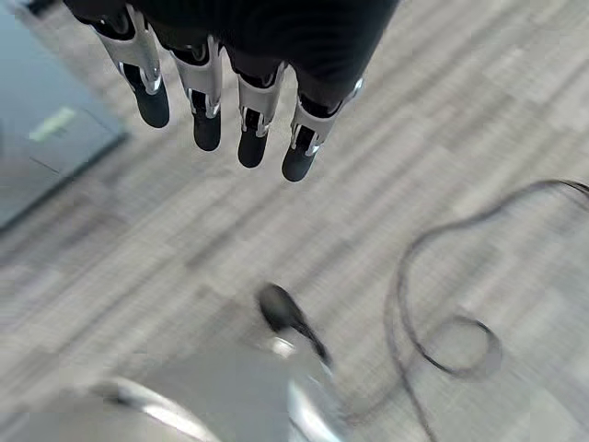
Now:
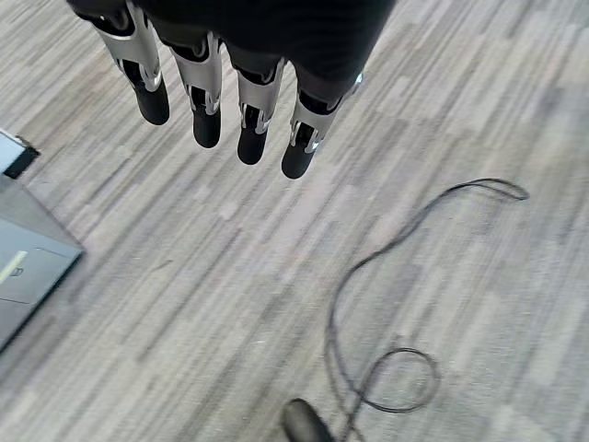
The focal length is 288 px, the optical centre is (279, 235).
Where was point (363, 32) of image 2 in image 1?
on the gripper
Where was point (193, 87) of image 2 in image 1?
on the gripper
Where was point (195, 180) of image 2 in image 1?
hidden
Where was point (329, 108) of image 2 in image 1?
on the gripper
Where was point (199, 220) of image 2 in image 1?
hidden
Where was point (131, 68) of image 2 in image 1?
on the gripper
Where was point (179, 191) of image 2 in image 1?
hidden
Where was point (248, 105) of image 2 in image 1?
on the gripper
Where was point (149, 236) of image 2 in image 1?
hidden
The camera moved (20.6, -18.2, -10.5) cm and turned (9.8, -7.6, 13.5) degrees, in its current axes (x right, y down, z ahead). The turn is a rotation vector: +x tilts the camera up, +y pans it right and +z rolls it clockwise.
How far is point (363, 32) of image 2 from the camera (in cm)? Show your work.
Match in image 1: it moves with the camera, so can't triangulate
Depth by eye ~ 5.8 cm
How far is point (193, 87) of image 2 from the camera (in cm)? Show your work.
Match in image 1: it moves with the camera, so can't triangulate
Depth by eye ~ 12.6 cm
